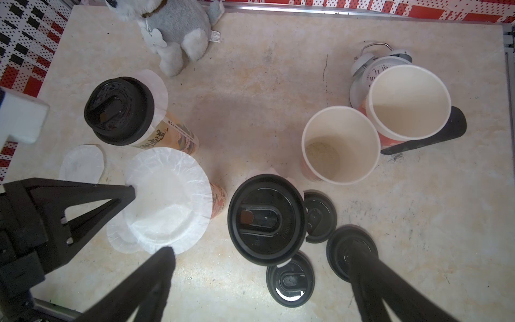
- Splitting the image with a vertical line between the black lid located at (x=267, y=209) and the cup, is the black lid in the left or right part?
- left
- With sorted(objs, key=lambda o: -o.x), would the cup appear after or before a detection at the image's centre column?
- before
